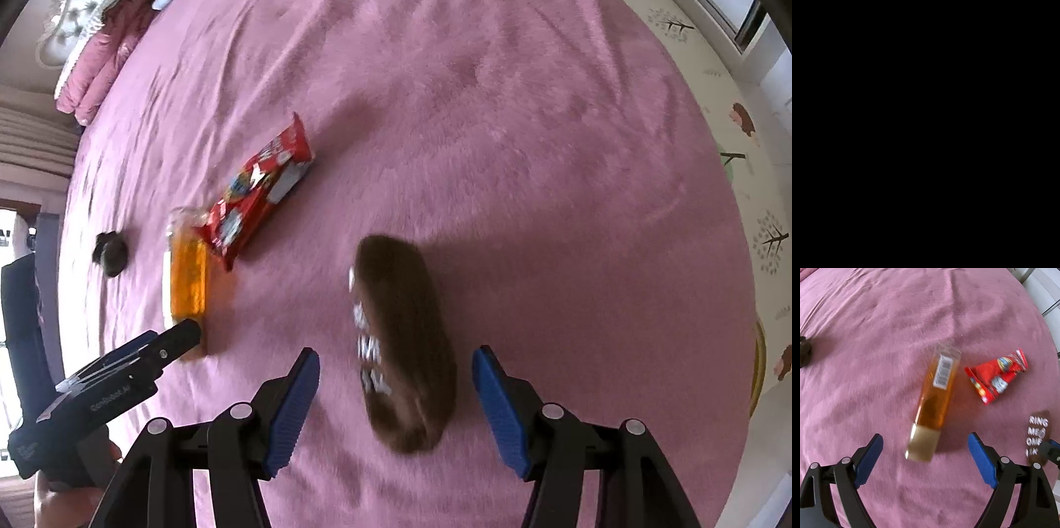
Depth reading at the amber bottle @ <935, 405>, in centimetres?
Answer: 11.5cm.
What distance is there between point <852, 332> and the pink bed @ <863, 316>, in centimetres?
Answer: 3.2cm.
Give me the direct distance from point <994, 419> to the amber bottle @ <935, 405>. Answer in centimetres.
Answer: 8.6cm.
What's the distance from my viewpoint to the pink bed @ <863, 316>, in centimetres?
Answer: 14.6cm.
